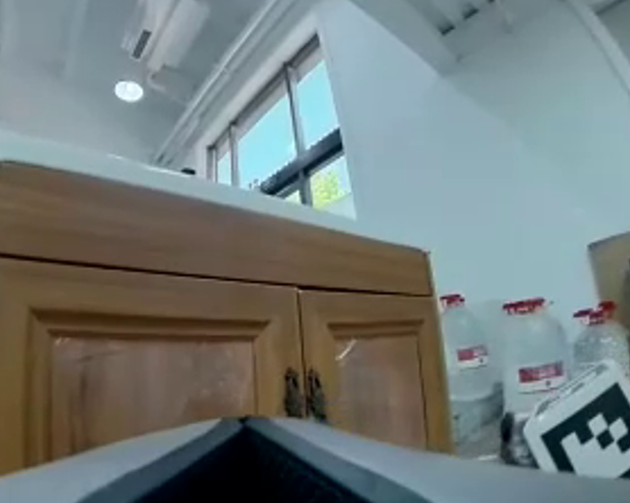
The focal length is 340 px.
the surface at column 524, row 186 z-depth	7 ft
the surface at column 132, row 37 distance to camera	15 ft
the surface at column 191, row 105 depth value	19 ft
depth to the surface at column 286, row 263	1 ft
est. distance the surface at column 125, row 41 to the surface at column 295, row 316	20 ft
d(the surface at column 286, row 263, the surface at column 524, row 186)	8 ft
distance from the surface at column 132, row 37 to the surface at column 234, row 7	6 ft
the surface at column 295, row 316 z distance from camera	1 ft
